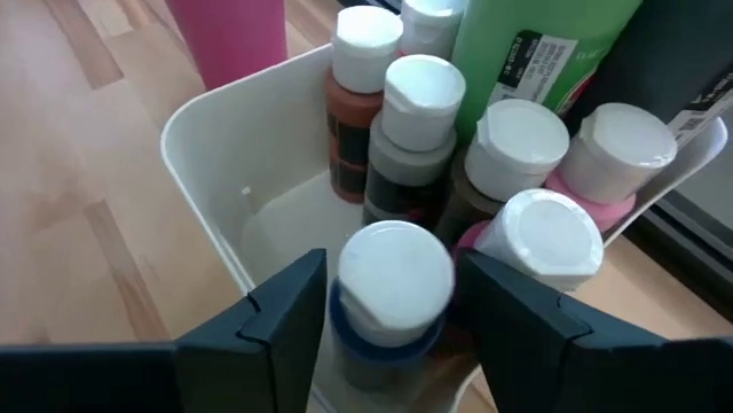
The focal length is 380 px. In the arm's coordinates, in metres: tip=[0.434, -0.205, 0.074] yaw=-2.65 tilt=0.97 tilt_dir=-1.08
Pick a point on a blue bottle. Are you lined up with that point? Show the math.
Blue bottle: at (387, 301)
Going straight down, the gripper lands at: (400, 267)
Gap right in the image ≈ -0.005 m
Gap up in the image ≈ -0.018 m
Image right, in the arm's axes = (cos(yaw), sin(yaw)) = (cos(-2.65), sin(-2.65)) = (-0.882, -0.472)
Image up, in the arm's axes = (-sin(yaw), cos(yaw)) = (0.472, -0.882)
Move = gap right × image right + gap up × image up = -0.005 × (-0.882, -0.472) + (-0.018) × (0.472, -0.882) = (-0.004, 0.018) m
New position = tip + move = (0.434, -0.205) + (-0.004, 0.018) = (0.430, -0.187) m
Distance to move = √((-0.004)² + 0.018²) = 0.018 m
Lined up (within 0.02 m)? 0.018 < 0.02, so yes
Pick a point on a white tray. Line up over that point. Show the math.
White tray: at (212, 172)
Going straight down, the gripper lands at: (400, 267)
Gap right in the image ≈ -0.076 m
Gap up in the image ≈ 0.057 m
Image right, in the arm's axes = (cos(yaw), sin(yaw)) = (cos(-2.65), sin(-2.65)) = (-0.882, -0.472)
Image up, in the arm's axes = (-sin(yaw), cos(yaw)) = (0.472, -0.882)
Move = gap right × image right + gap up × image up = -0.076 × (-0.882, -0.472) + 0.057 × (0.472, -0.882) = (0.094, -0.014) m
New position = tip + move = (0.434, -0.205) + (0.094, -0.014) = (0.528, -0.219) m
Distance to move = √(0.094² + (-0.014)²) = 0.095 m
Lined up already (within 0.02 m)? 0.095 ≥ 0.02, so no
